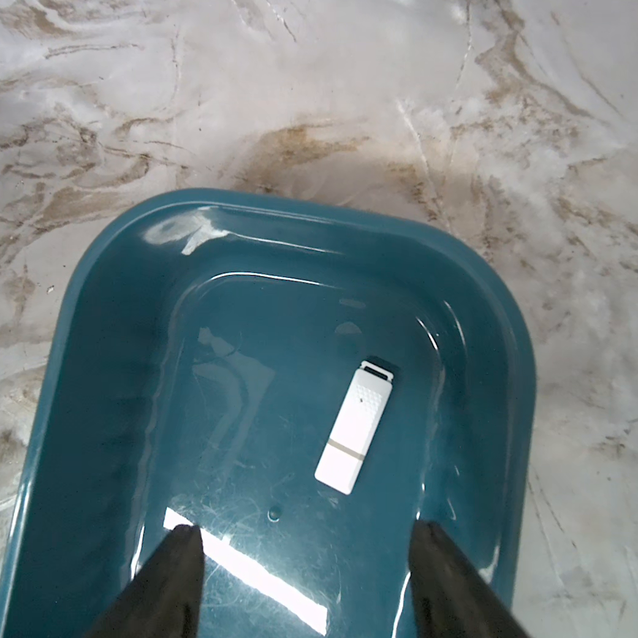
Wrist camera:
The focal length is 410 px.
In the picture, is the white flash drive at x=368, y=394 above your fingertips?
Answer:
Yes.
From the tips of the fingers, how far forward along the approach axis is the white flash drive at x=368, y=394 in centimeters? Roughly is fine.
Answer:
Roughly 9 centimetres.
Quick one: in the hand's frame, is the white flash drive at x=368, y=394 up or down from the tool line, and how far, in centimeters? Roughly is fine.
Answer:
3 centimetres down.
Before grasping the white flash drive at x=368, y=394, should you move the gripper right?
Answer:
Yes.
